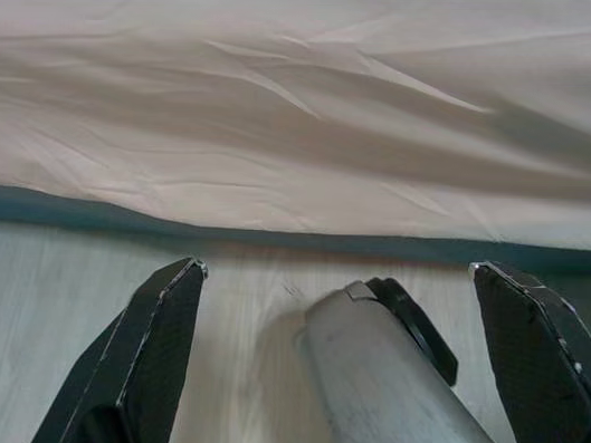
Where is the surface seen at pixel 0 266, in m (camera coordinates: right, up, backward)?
(-0.404, -0.061, -0.633)

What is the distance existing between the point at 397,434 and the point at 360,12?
0.178 meters

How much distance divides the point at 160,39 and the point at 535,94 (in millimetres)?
189

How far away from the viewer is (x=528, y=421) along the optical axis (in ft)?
0.263

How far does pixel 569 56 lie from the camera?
200mm

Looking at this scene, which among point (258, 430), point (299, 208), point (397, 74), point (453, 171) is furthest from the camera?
point (258, 430)

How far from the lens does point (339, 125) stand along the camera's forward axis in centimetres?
26.3

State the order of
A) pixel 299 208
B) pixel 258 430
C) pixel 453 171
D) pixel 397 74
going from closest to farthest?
pixel 397 74, pixel 453 171, pixel 299 208, pixel 258 430

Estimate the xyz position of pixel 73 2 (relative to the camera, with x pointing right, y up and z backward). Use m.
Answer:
(-0.109, 0.108, -0.223)

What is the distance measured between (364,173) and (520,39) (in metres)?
0.127

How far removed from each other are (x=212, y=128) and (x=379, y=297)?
0.494ft

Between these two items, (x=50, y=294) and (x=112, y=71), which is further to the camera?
(x=50, y=294)

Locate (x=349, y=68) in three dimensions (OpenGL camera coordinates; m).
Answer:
(0.027, 0.077, -0.226)

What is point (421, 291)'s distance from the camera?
0.577m

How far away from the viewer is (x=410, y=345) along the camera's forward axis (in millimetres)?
222

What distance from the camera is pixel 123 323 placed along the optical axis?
0.079m

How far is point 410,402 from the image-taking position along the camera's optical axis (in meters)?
0.172

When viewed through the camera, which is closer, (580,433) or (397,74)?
(580,433)

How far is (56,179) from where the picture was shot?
369mm

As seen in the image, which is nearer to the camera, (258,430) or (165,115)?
(165,115)

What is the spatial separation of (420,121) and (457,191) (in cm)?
7.2

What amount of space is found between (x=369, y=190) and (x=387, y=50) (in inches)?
4.73

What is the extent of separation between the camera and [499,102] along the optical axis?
225 mm
